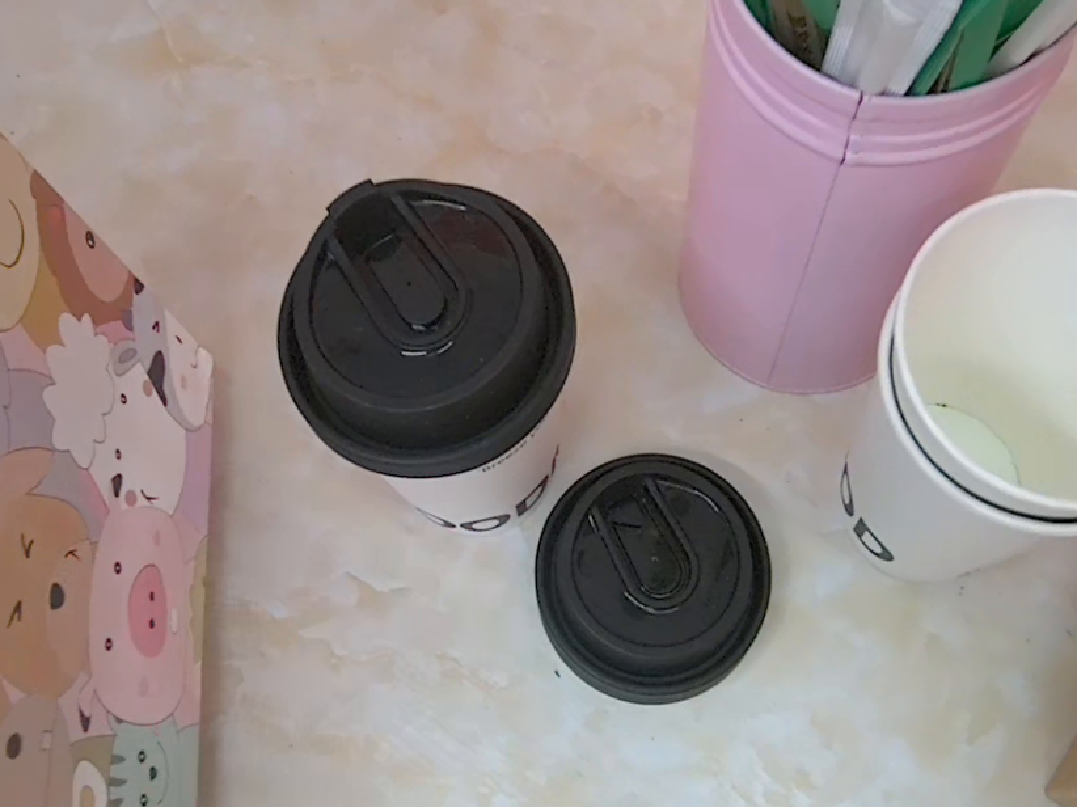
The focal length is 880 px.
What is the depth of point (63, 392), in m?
0.261
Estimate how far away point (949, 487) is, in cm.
23.6
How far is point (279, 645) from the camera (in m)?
0.349
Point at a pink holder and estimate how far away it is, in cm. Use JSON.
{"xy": [827, 170], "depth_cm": 24.5}
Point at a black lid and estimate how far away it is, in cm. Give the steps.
Position in the image: (653, 558)
Edge pixels: (653, 455), (653, 702)
Apparent size = 702 - 455 = 247 px
Real size ≈ 8.6 cm
Distance = focal length × real size / apparent size = 880 × 8.6 / 247 = 30.6 cm
